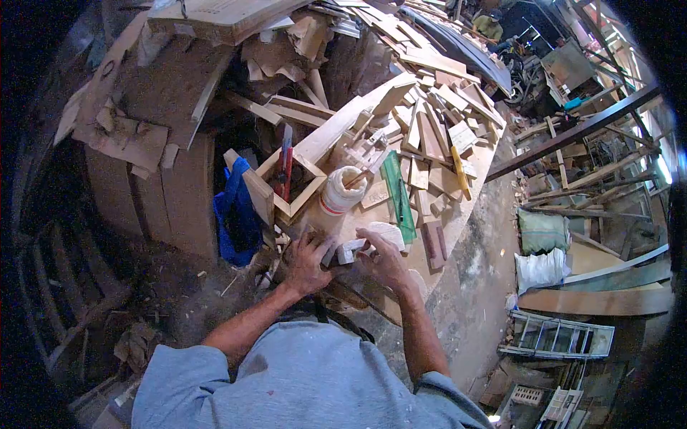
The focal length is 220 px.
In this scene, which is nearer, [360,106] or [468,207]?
[360,106]

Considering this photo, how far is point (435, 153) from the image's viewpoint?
1.953ft

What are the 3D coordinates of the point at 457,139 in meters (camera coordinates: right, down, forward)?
(0.379, -0.286, 0.665)

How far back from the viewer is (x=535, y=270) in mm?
1712

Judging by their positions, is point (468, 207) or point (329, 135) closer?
point (329, 135)

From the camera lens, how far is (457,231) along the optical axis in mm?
631

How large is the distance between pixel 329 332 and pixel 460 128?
0.756m

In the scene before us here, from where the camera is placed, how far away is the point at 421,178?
59.7 cm

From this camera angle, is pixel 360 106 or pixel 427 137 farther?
pixel 427 137

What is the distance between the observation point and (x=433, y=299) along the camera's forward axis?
160.9 centimetres

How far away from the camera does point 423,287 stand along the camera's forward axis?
53.4 cm

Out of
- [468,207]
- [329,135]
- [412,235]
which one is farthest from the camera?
[468,207]

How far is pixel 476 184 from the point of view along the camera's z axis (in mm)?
698

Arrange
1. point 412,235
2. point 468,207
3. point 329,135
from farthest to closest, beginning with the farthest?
point 468,207 → point 412,235 → point 329,135

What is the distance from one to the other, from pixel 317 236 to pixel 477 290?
1883mm

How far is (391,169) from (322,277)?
1.103 ft

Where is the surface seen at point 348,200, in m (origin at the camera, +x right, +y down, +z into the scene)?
(-0.002, -0.040, 0.424)

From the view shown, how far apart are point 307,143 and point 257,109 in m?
0.378

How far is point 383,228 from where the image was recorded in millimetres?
525

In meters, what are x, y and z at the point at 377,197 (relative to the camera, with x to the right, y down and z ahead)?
(0.072, -0.063, 0.562)

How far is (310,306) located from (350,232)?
0.199 m

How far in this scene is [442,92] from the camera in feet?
5.653

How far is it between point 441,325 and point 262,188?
178.6 centimetres
